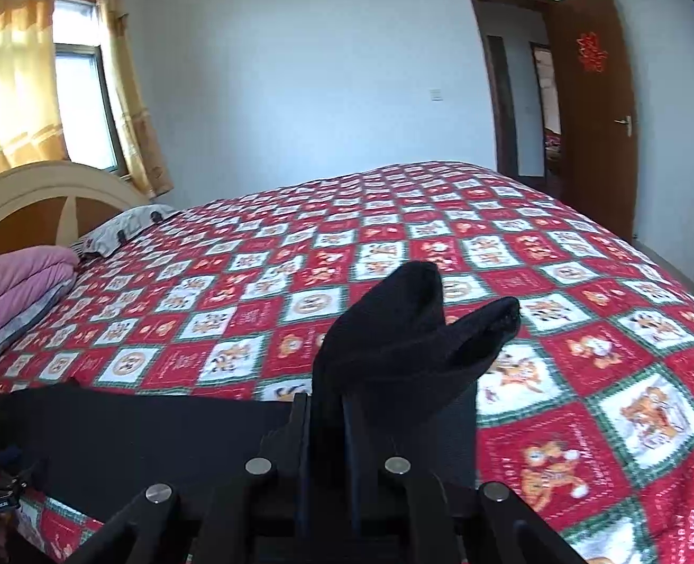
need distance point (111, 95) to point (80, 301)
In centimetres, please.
about 165.1 centimetres
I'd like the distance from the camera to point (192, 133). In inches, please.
about 83.6 inches
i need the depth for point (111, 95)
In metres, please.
about 1.413 metres
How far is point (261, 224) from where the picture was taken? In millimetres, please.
about 925 millimetres
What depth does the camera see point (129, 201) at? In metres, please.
about 1.582 metres
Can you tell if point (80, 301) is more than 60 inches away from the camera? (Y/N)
N
